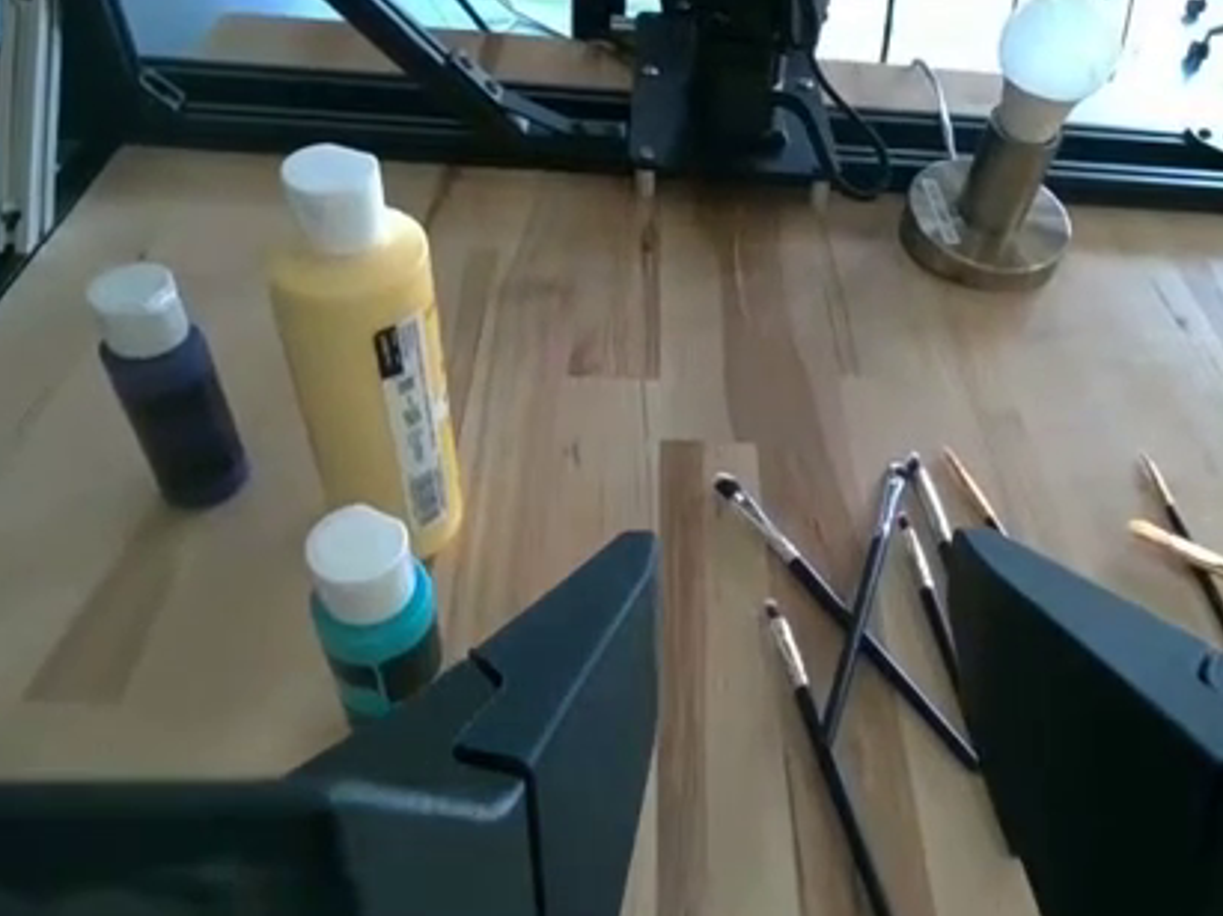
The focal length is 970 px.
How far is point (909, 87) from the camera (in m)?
0.694
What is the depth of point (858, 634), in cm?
36.3
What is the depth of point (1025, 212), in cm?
54.1
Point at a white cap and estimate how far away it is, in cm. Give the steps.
Position in the image: (132, 292)
Edges: (123, 265), (153, 355)
Apparent span = sqrt((153 - 123)^2 + (355 - 265)^2) = 95 px
Real span: about 3.2 cm
Depth = focal length * real span / apparent span = 970 * 3.2 / 95 = 32.7 cm
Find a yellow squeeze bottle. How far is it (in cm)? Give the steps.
Position in the image: (349, 281)
Edges: (289, 362), (439, 342)
Apparent span = sqrt((439 - 289)^2 + (362 - 342)^2) = 151 px
Real span: about 4.6 cm
Depth = focal length * real span / apparent span = 970 * 4.6 / 151 = 29.5 cm
